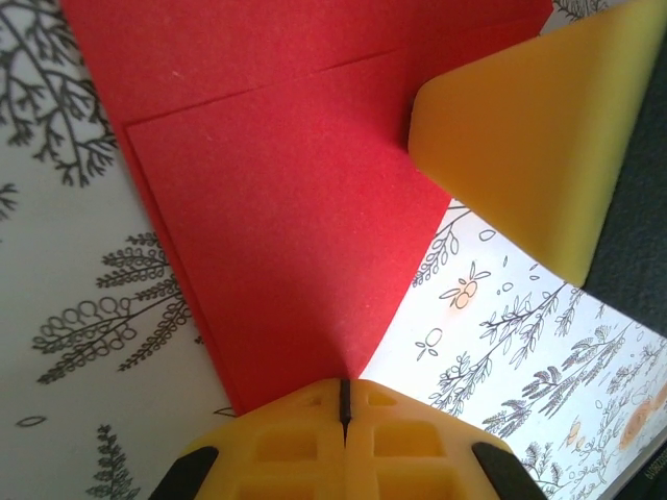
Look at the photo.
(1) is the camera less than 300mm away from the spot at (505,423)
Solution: Yes
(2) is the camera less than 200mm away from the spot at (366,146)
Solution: Yes
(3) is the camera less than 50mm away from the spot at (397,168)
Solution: No
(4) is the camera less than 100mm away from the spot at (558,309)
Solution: No
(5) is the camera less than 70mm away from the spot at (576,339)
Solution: No
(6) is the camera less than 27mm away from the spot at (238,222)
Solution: No
